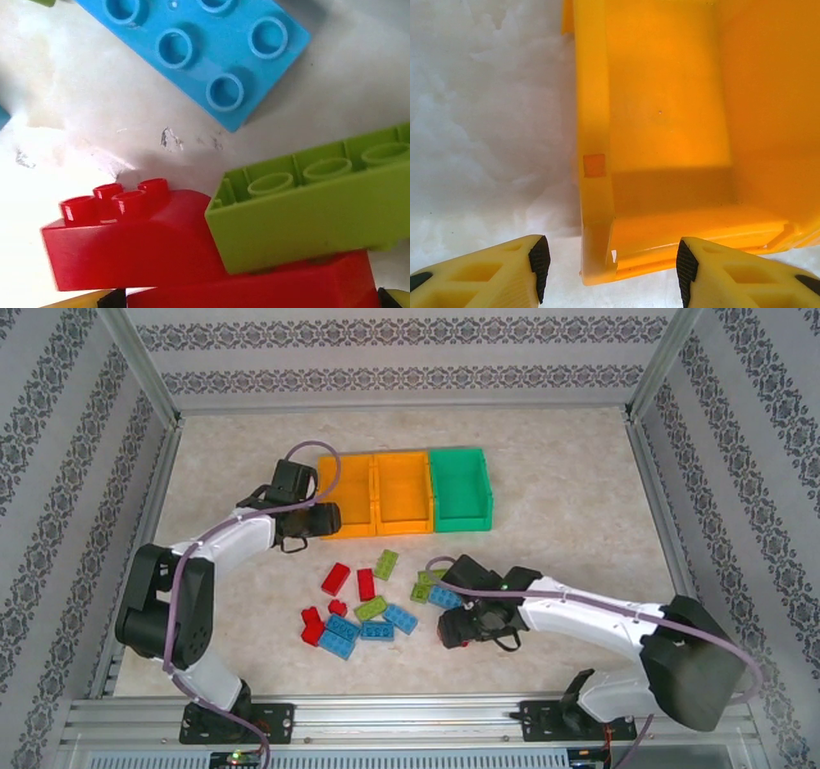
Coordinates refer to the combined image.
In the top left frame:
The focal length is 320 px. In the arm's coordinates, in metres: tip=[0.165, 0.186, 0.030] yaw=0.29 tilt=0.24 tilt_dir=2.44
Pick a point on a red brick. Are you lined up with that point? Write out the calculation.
Red brick: at (256, 307)
Spot straight below the gripper: (249, 305)
Gap right in the image ≈ 0.004 m
Gap up in the image ≈ 0.008 m
Image right, in the arm's axes = (cos(yaw), sin(yaw)) = (cos(0.29), sin(0.29)) = (0.958, 0.286)
Image up, in the arm's axes = (-sin(yaw), cos(yaw)) = (-0.286, 0.958)
Move = gap right × image right + gap up × image up = 0.004 × (0.958, 0.286) + 0.008 × (-0.286, 0.958) = (0.002, 0.009) m
Target = tip + move = (0.165, 0.186) + (0.002, 0.009) = (0.167, 0.195) m
Distance to move = √(0.002² + 0.009²) = 0.009 m
Lined up (within 0.02 m)? 0.009 < 0.02, so yes
